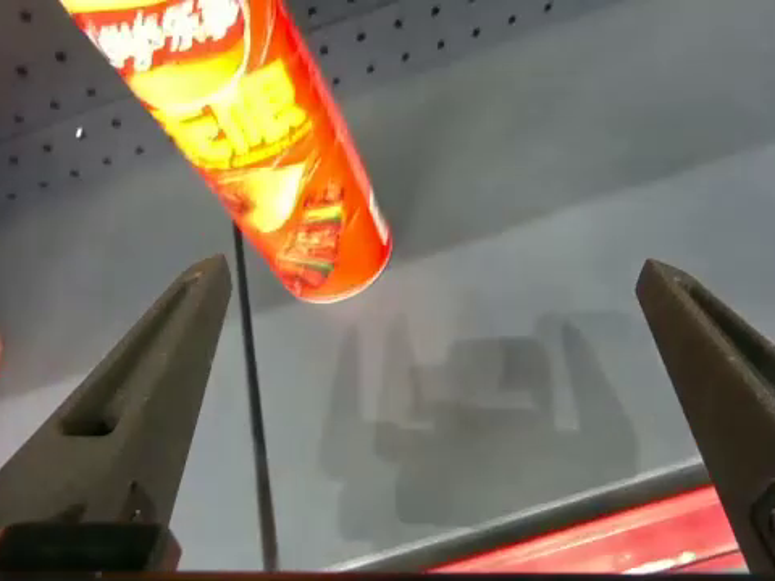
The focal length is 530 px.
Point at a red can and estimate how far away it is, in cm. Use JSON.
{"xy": [262, 146], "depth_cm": 19.5}
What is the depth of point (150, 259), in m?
0.335
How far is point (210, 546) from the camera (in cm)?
23.2
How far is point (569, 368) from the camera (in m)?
0.239
